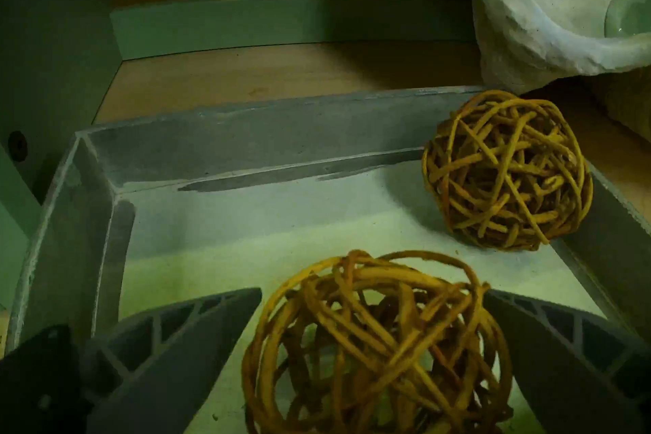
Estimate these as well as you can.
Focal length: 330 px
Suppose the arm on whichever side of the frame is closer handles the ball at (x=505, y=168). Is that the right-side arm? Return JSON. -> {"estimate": "yes"}
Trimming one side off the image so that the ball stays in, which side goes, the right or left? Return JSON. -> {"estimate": "left"}
